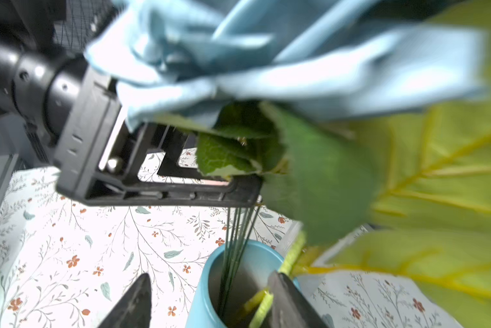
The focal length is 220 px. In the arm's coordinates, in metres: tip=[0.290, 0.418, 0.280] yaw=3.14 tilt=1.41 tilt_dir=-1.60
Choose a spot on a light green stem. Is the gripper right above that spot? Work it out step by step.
Light green stem: at (256, 322)
Going straight down, the gripper lands: below the picture
Error right in the picture ≈ 0.049 m
Error up in the picture ≈ 0.018 m
Picture right, in the arm's axes = (cos(yaw), sin(yaw)) = (cos(3.14), sin(3.14)) = (-1.000, 0.002)
Picture up, in the arm's axes = (-sin(yaw), cos(yaw)) = (-0.002, -1.000)
Move = error right * picture right + error up * picture up = 0.049 * (-1.000, 0.002) + 0.018 * (-0.002, -1.000) = (-0.049, -0.018) m
Goal = tip + move = (0.290, 0.418) + (-0.049, -0.018) = (0.241, 0.400) m
Distance to move = sqrt((-0.049)^2 + (-0.018)^2) = 0.052 m
Lined up (within 0.02 m)? 0.052 >= 0.02, so no
